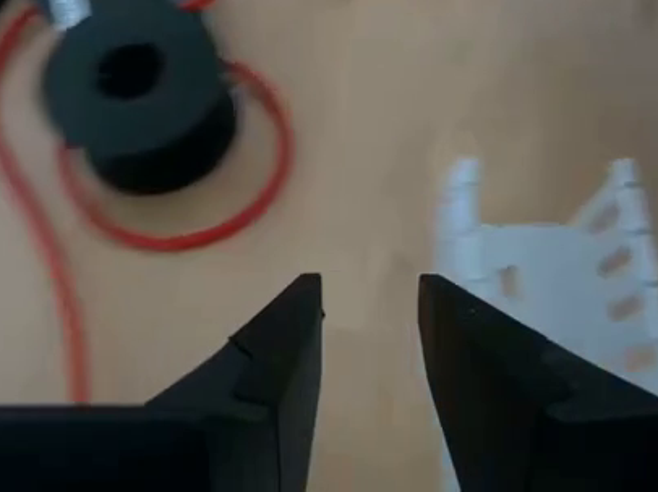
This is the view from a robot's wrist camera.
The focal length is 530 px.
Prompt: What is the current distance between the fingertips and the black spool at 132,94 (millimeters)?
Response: 119 mm

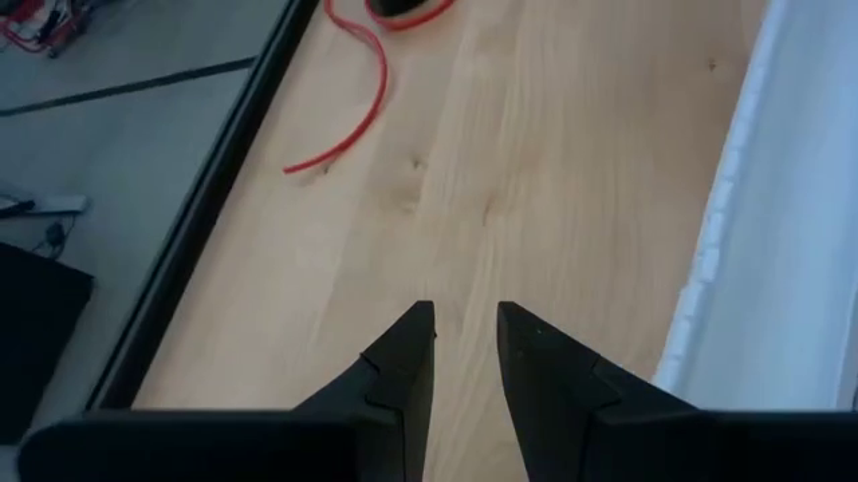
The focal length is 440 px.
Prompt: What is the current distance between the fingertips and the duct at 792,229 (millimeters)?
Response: 148 mm

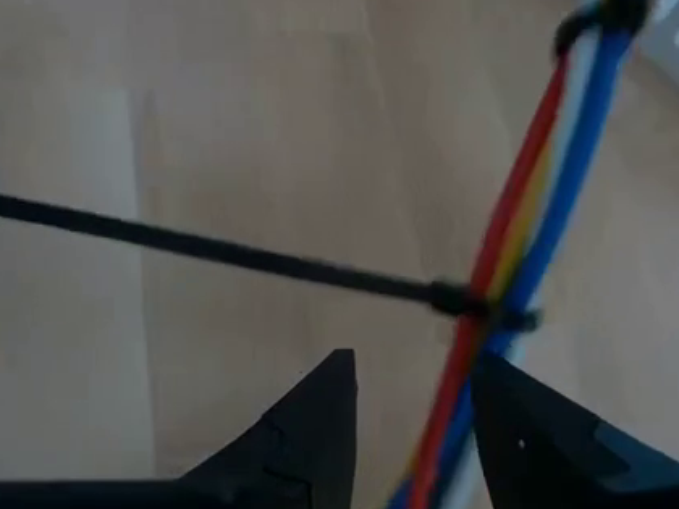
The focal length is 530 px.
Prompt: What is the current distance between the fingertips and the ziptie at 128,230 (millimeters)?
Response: 100 mm

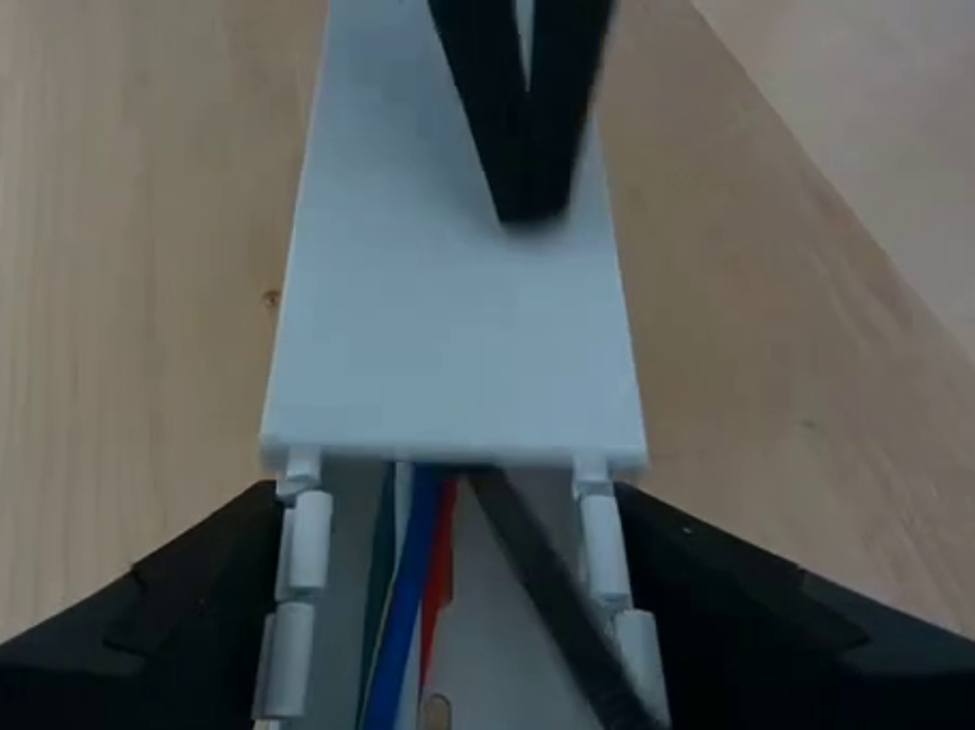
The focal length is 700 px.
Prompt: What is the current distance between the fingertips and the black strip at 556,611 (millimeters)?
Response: 26 mm

